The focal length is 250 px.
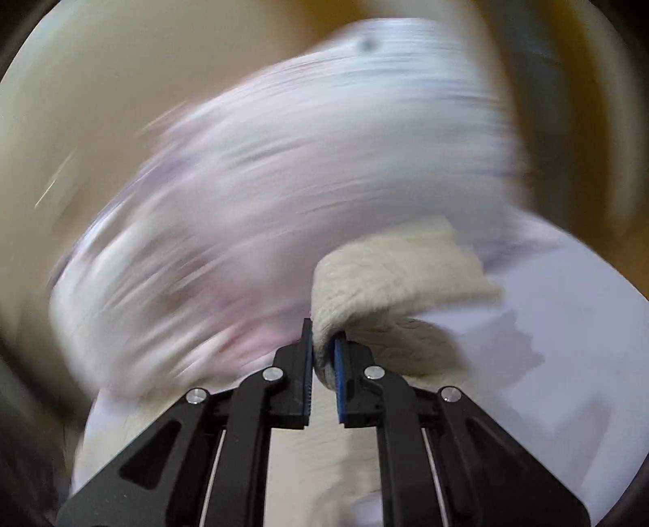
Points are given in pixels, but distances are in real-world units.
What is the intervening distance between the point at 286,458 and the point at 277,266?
0.716ft

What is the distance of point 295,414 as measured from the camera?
67 millimetres

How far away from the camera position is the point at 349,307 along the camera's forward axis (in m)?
0.107

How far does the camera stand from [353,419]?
0.224 feet

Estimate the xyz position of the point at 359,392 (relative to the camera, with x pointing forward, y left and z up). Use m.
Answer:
(0.076, -0.014, -0.042)

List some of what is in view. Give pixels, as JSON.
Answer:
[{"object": "sheet", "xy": [568, 324]}]

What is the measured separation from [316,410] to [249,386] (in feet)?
0.691

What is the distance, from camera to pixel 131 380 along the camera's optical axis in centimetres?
27.3

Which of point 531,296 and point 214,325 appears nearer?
point 531,296

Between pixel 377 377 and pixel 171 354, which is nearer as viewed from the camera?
pixel 377 377

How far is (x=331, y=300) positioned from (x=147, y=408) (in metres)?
0.389

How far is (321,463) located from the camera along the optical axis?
0.640 feet

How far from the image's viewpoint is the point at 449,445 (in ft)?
0.159

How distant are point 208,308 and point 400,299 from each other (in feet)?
0.890

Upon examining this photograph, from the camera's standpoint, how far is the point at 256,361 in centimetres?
32.6

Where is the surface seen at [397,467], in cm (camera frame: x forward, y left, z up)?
(4.1, -1.8, -4.5)

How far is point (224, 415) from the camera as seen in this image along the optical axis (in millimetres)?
65

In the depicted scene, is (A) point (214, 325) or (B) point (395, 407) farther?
(A) point (214, 325)
